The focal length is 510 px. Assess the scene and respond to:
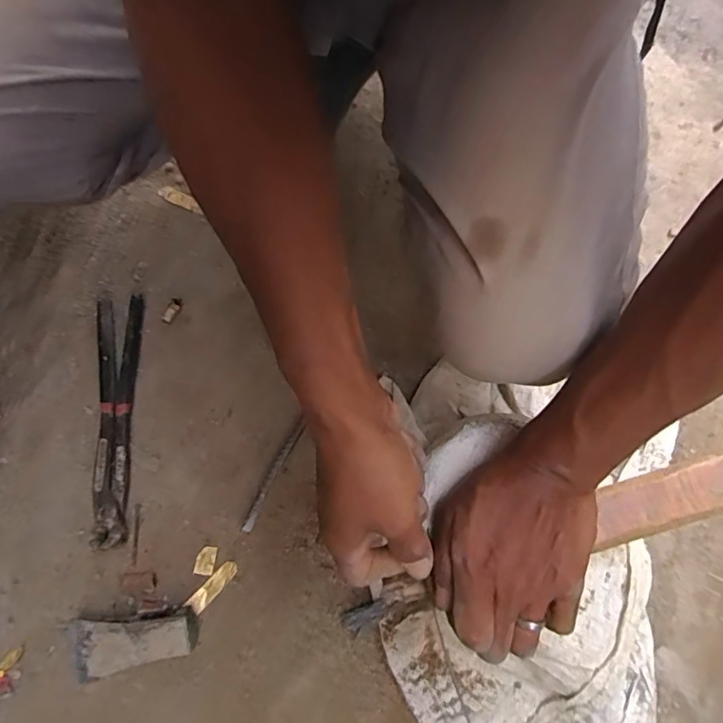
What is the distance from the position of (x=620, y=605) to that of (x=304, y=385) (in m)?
0.330

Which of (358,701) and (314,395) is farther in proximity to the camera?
(358,701)

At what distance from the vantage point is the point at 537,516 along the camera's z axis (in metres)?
0.303

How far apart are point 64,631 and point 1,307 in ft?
0.958

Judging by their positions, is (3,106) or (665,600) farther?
(665,600)

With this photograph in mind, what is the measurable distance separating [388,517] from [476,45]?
27.8 centimetres

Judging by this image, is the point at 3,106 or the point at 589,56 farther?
the point at 3,106

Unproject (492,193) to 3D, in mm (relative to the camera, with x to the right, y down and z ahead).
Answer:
(72, -92, 281)

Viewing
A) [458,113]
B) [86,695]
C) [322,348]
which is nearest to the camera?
[322,348]

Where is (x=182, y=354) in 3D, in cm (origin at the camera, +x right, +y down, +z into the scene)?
(-18.4, -0.7, 52.4)

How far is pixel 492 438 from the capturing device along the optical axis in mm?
361

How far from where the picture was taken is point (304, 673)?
0.433 meters

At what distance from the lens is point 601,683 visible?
394mm

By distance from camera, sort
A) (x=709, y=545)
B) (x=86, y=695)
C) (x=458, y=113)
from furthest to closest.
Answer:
(x=709, y=545)
(x=86, y=695)
(x=458, y=113)

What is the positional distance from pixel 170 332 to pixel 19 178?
22.2cm

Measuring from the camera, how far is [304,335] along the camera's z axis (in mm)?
260

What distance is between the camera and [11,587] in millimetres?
446

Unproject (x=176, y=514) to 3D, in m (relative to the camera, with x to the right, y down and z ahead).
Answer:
(-0.171, 0.142, 0.473)

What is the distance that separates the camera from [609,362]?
257 millimetres

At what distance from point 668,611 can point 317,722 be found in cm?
32.3

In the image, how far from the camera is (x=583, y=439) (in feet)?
0.915

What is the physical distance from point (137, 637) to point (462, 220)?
41.0cm

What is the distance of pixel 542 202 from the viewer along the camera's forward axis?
0.882ft
